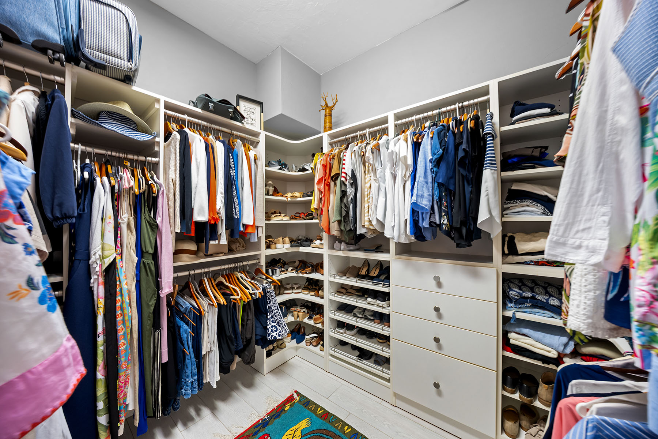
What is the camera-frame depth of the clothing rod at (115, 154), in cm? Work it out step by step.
Edge pixels: (70, 146), (159, 161)
Physical span parallel to the image plane ≈ 53.0 cm
Span in pixels = sqrt((159 - 70)^2 + (161 - 146)^2) = 90 px
Focal length ≈ 220 px
Distance from the camera = focal length * physical span / span in pixels = 220 * 53.0 / 90 = 129.6 cm
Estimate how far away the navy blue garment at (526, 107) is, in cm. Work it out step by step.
Edge pixels: (510, 114), (555, 105)
Physical span parallel to the image plane ≈ 27.0 cm
Span in pixels = sqrt((555 - 510)^2 + (114 - 105)^2) = 46 px
Distance from the camera = focal length * physical span / span in pixels = 220 * 27.0 / 46 = 129.1 cm
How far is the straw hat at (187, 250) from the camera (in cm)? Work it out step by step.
Edge pixels: (173, 255), (204, 255)
Physical span parallel to the image plane ≈ 22.8 cm
Span in pixels = 204 - 173 = 31 px
Distance from the camera = focal length * physical span / span in pixels = 220 * 22.8 / 31 = 161.8 cm
